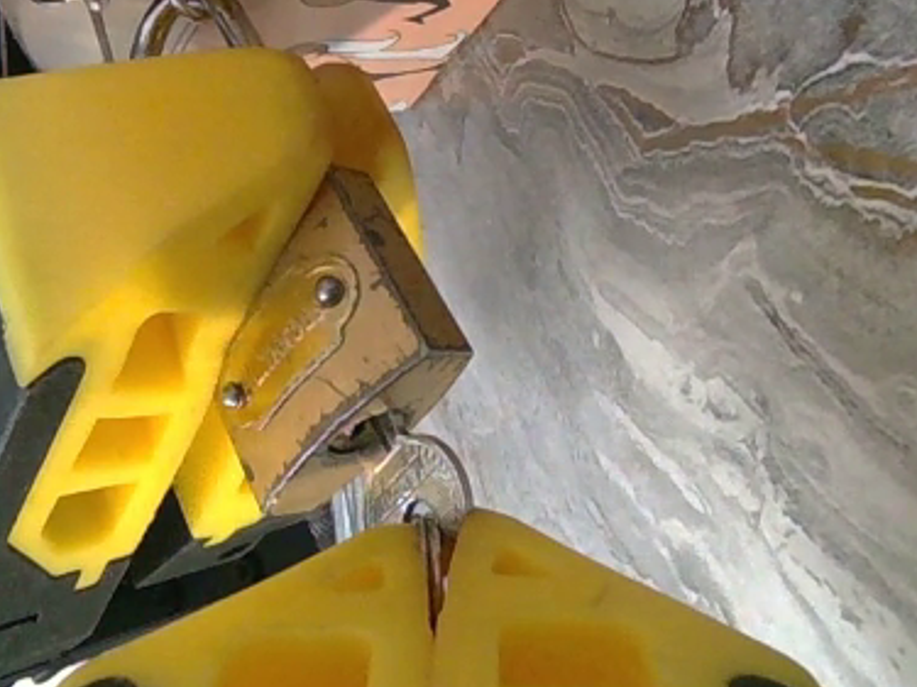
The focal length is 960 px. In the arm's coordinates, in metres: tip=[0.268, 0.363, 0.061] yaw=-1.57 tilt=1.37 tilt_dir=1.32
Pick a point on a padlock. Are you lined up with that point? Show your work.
Padlock: pixel (341, 333)
Going straight down, the gripper lands at: (803, 520)
Gap right in the picture ≈ -0.009 m
Gap up in the picture ≈ 0.023 m
Picture right, in the arm's axes = (cos(yaw), sin(yaw)) = (cos(-1.57), sin(-1.57)) = (0.001, -1.000)
Picture up, in the arm's axes = (-sin(yaw), cos(yaw)) = (1.000, 0.001)
Move = gap right × picture right + gap up × picture up = -0.009 × (0.001, -1.000) + 0.023 × (1.000, 0.001) = (0.023, 0.009) m
Target = tip + move = (0.268, 0.363) + (0.023, 0.009) = (0.291, 0.372) m
Distance to move = √(0.023² + 0.009²) = 0.025 m
Lined up (within 0.02 m)? 0.025 ≥ 0.02, so no
